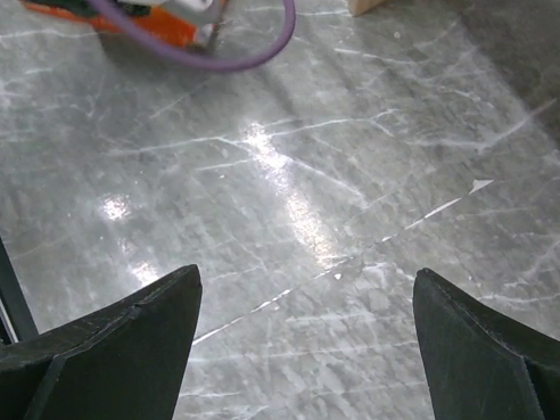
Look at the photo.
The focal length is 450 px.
From where this photo was taken, how far away is point x=147, y=153?
Approx. 17.4in
What's the camera's distance to point x=215, y=129?
Approx. 17.5in
Checking: how far is point x=8, y=194 from my camera right now?
Approx. 17.3in
I need to know which of point x=402, y=217 and point x=278, y=6 is farther from the camera.
Point x=278, y=6
Where along the depth axis is point x=138, y=214, counting from the camera?
Approx. 16.8in
